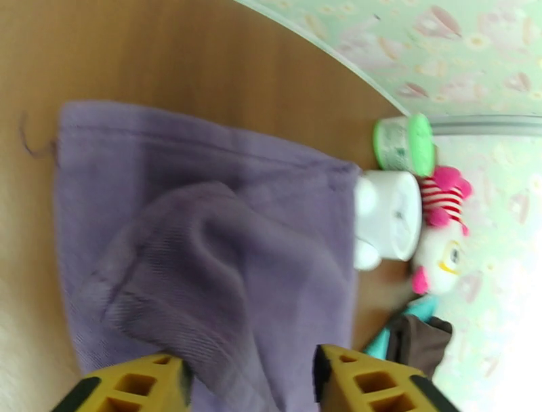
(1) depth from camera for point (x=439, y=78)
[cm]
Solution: Close to 31.1 centimeters.
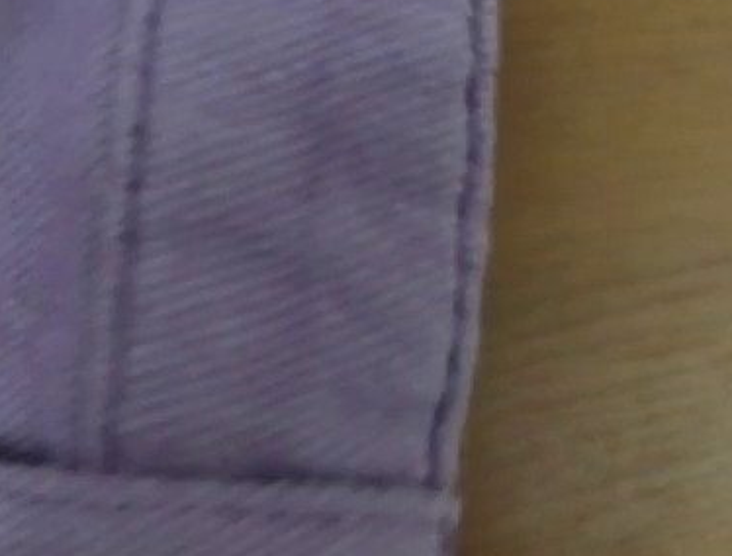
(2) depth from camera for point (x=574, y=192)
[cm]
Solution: Close to 8.2 centimeters.
